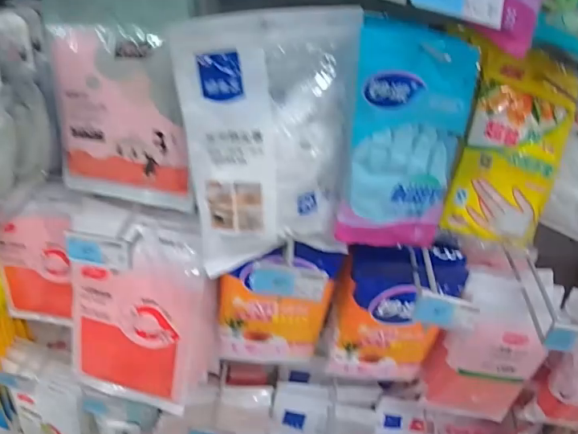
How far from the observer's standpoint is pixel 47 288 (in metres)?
1.016

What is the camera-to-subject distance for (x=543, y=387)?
0.778 metres

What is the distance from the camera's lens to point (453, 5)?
14.67 inches

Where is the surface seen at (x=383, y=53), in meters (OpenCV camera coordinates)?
(0.111, -0.173, 0.510)

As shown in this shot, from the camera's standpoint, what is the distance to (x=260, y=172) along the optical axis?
1.855 ft

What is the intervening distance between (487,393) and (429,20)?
1.976ft

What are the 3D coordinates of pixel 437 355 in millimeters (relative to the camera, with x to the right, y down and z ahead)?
(265, 220, 795)

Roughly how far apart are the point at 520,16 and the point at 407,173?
23.6cm

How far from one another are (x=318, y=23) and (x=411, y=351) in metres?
0.518

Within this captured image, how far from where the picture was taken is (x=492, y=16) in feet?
1.212

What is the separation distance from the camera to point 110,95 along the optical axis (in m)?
0.581

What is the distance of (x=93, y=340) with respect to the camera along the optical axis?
948 mm

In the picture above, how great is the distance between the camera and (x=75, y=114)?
0.605 m

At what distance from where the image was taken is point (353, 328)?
2.506 feet

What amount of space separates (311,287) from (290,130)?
17.3cm

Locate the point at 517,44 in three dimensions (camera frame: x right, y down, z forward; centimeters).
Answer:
(23.6, -16.6, 42.7)
